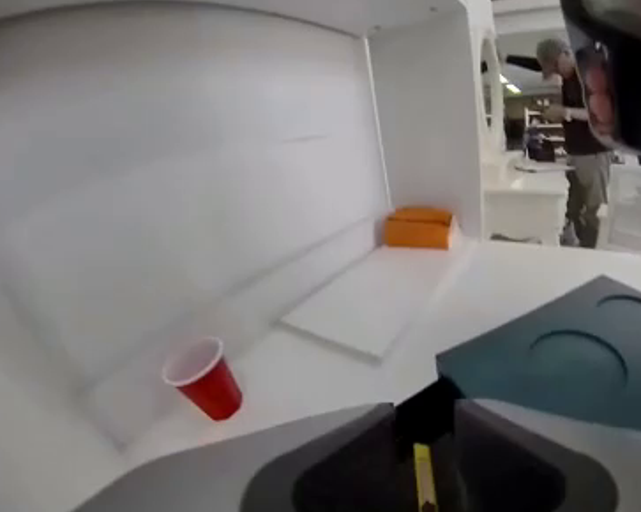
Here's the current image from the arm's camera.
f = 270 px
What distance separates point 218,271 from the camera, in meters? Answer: 0.377 meters, roughly.
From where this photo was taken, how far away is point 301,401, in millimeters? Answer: About 263 millimeters.
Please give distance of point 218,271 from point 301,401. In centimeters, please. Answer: roughly 20.9 centimeters
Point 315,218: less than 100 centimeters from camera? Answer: yes
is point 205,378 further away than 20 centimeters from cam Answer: yes
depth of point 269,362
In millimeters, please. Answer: 335 millimeters or so.
